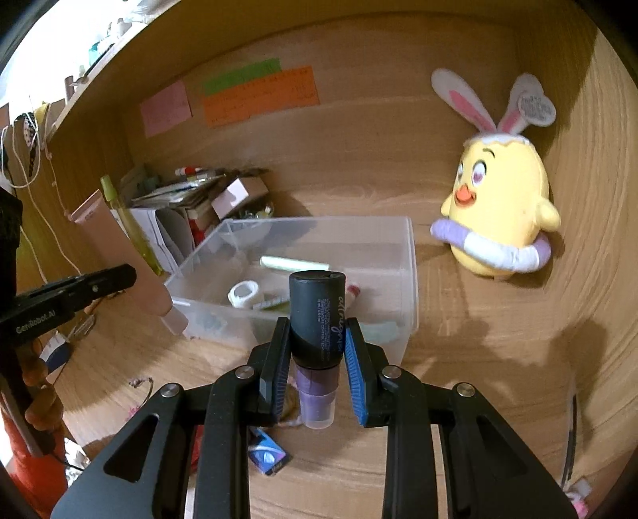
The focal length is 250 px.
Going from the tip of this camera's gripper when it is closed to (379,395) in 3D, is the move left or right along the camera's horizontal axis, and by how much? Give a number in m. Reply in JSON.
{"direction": "right", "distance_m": 0.020}

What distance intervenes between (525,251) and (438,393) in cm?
21.2

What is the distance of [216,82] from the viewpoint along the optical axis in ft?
1.02

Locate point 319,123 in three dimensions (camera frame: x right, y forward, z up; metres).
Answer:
(0.008, 0.333, 0.215)

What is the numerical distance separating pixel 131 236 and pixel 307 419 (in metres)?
0.41

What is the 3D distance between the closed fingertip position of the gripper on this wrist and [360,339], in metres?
0.04

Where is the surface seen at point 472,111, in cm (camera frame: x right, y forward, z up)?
(20.6, 22.4, 19.9)

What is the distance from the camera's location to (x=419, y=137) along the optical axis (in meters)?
0.30

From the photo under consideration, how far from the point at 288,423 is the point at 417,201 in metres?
0.36

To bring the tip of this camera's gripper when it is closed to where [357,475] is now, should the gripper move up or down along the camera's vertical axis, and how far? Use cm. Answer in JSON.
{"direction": "down", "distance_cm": 12.4}

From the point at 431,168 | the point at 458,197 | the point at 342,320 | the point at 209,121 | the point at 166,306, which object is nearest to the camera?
the point at 342,320

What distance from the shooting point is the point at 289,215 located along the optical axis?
1.460 feet

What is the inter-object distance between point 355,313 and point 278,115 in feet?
1.03

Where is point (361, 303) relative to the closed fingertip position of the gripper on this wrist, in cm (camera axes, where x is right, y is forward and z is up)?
(5.4, 15.1, -0.8)

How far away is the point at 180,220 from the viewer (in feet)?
1.17

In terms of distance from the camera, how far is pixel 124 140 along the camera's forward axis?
1.327ft

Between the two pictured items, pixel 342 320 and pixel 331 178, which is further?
pixel 331 178

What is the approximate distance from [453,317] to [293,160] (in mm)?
330

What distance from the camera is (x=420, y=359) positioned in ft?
0.68

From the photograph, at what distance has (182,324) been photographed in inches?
8.38

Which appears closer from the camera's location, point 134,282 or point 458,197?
point 134,282

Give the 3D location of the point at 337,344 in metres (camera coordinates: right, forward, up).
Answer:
(0.010, 0.108, -0.036)

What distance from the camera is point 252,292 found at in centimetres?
29.1

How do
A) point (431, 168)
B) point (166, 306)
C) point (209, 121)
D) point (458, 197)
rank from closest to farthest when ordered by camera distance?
point (166, 306) → point (458, 197) → point (431, 168) → point (209, 121)

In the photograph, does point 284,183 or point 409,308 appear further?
point 284,183

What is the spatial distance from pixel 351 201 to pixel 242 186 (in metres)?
0.18

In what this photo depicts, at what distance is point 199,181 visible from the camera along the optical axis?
0.34 metres
